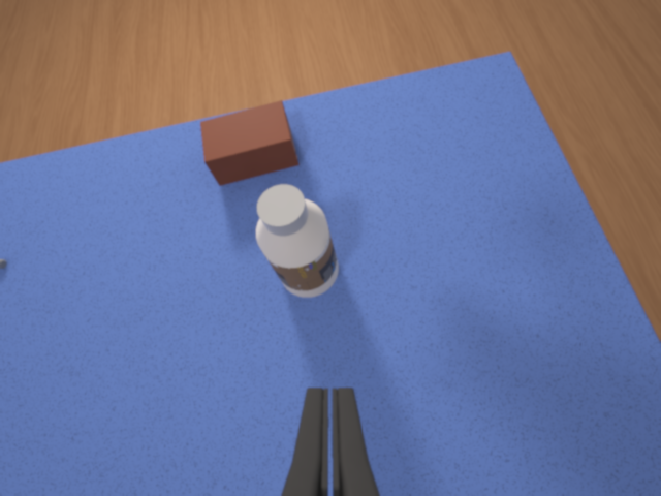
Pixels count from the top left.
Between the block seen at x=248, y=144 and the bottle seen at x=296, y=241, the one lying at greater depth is the block.
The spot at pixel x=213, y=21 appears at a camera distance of 148.5 cm.
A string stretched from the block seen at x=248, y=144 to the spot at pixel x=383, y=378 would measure 22.4 cm.
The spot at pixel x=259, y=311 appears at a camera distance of 34.4 cm.
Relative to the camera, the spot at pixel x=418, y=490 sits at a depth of 27.7 cm.
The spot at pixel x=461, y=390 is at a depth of 30.0 cm.
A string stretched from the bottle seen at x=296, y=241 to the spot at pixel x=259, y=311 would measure 9.7 cm.
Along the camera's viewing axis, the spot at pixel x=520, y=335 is 31.1 cm out.
